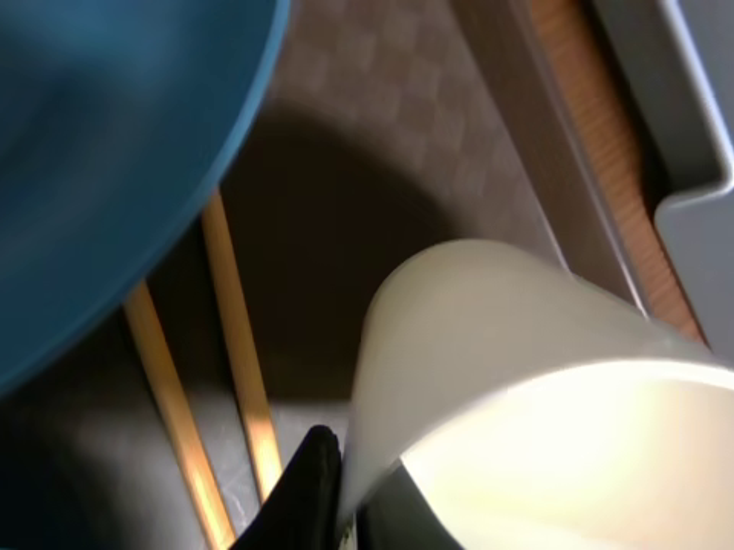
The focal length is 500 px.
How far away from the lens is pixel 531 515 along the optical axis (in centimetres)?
12.4

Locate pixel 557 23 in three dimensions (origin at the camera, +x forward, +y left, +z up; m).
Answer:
(0.183, -0.069, 0.091)

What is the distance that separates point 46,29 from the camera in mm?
113

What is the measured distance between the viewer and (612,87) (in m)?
0.195

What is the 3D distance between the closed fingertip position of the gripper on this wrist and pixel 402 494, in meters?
0.031

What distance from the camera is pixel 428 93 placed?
0.161 metres

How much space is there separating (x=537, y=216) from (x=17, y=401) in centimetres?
16.5

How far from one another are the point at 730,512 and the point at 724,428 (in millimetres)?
17

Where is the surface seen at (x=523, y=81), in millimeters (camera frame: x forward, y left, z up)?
(173, -53, 66)

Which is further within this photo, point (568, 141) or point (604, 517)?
point (568, 141)

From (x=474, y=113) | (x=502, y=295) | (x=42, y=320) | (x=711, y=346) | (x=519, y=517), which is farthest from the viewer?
(x=711, y=346)

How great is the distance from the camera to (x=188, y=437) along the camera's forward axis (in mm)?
126

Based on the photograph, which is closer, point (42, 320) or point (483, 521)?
point (42, 320)

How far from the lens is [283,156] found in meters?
0.141

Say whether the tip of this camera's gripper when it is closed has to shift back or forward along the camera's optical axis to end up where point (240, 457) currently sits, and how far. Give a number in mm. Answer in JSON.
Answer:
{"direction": "forward", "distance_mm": 39}

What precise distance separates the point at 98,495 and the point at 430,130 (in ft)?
0.460

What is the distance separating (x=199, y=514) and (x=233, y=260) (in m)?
0.067

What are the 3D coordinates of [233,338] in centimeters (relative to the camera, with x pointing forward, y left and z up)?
(13.1, 3.6, -1.7)

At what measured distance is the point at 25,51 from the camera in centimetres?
11.4

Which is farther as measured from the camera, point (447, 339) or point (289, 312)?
point (289, 312)

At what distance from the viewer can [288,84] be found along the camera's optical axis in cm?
14.2

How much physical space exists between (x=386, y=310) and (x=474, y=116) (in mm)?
82

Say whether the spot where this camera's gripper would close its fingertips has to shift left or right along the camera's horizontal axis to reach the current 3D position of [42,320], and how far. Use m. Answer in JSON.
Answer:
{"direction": "left", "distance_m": 0.044}

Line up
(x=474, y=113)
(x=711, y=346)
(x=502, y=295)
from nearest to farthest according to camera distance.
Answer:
1. (x=502, y=295)
2. (x=474, y=113)
3. (x=711, y=346)

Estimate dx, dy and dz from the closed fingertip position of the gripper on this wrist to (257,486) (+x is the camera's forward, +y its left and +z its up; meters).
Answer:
(0.041, 0.024, -0.025)

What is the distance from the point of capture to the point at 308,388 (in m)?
0.143

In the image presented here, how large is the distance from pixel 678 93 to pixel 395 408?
0.530 ft
